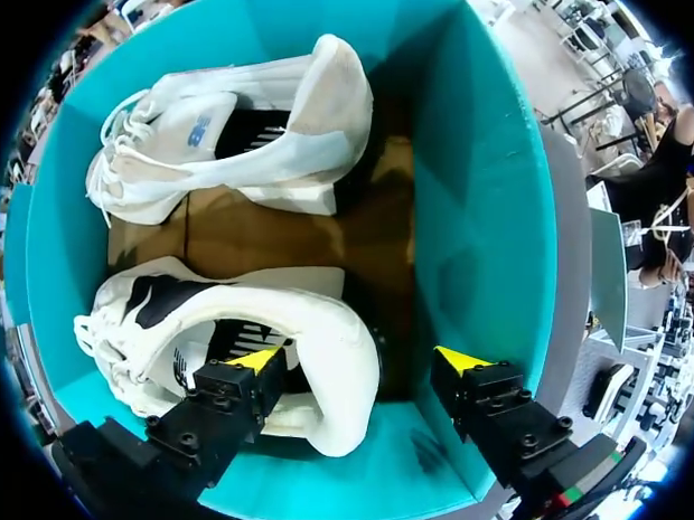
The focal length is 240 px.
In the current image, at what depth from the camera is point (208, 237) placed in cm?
18.3

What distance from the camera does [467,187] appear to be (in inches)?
4.30

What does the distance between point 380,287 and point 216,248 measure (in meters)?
0.145

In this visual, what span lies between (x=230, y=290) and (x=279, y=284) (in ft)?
0.230

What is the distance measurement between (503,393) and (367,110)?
0.132 m

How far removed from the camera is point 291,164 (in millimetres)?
106

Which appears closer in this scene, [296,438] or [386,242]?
[296,438]

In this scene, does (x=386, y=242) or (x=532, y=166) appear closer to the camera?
(x=532, y=166)

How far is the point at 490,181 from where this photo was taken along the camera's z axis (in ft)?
0.290

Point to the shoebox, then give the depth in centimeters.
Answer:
[478,214], 10.1 centimeters

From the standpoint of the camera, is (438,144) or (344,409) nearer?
(344,409)

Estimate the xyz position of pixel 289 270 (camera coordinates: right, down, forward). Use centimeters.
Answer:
(-4.6, 0.8, 18.3)

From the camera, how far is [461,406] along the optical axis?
6.8 centimetres

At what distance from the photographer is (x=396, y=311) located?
190mm

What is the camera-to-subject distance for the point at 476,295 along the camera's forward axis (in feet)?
0.336

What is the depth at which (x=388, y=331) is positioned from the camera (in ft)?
0.623

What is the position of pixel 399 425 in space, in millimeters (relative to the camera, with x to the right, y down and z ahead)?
(38, 125, 143)

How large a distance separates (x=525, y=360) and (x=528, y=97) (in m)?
0.106
